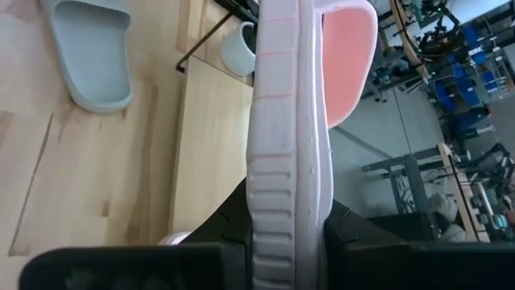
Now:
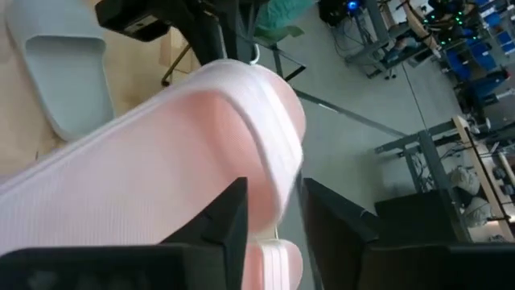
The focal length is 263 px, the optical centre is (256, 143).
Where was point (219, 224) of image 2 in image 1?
on the gripper
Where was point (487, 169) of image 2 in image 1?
[465, 197]
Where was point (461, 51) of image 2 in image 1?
[448, 84]
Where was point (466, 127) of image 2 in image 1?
[449, 155]
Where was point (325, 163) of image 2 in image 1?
hidden
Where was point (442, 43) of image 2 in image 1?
[433, 74]
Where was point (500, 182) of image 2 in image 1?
[477, 211]
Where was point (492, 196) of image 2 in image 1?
[469, 224]
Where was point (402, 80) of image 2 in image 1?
[392, 105]
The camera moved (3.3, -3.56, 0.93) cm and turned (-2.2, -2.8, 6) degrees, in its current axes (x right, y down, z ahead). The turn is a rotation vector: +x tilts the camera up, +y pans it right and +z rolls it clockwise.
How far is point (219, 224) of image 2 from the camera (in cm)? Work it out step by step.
Same point in image 1: it moves with the camera, so can't triangulate
Depth ≈ 6.6 cm
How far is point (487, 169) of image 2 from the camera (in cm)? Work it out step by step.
Same point in image 1: (465, 197)
Lens distortion: small
With the camera's turn undone = (465, 197) rotated by (2.2, 2.8, -6) degrees = (490, 165)
Shift in y = 165 − 169 = -4 px, too small to triangulate
Depth ≈ 226.3 cm
